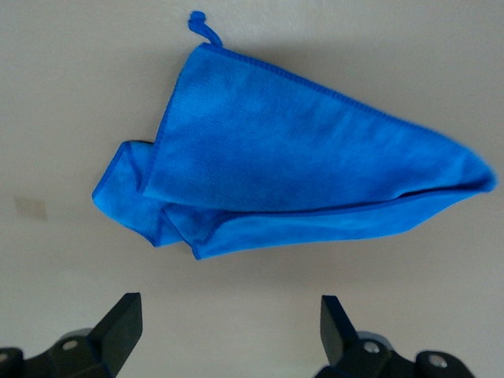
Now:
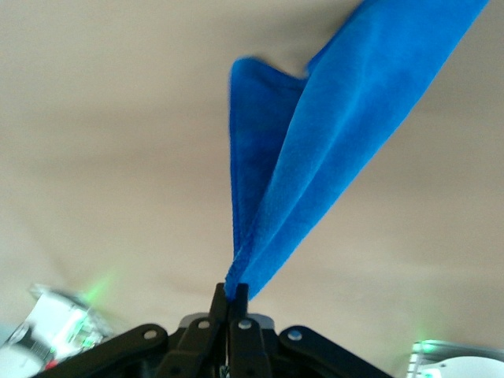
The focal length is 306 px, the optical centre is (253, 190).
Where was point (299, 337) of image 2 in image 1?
on the gripper
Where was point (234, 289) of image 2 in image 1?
on the gripper
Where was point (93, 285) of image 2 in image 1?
out of view
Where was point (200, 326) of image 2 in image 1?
on the gripper
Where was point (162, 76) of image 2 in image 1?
out of view
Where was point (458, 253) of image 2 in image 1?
[305, 357]
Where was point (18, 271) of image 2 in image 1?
out of view
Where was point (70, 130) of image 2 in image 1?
out of view
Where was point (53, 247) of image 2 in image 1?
out of view
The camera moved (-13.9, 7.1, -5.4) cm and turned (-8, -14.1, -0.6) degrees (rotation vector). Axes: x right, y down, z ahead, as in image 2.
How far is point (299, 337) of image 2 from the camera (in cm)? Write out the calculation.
Match in image 1: it moves with the camera, so can't triangulate
Depth ≈ 10.7 cm
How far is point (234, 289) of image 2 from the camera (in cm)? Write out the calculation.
Match in image 1: it moves with the camera, so can't triangulate
Depth ≈ 14.9 cm
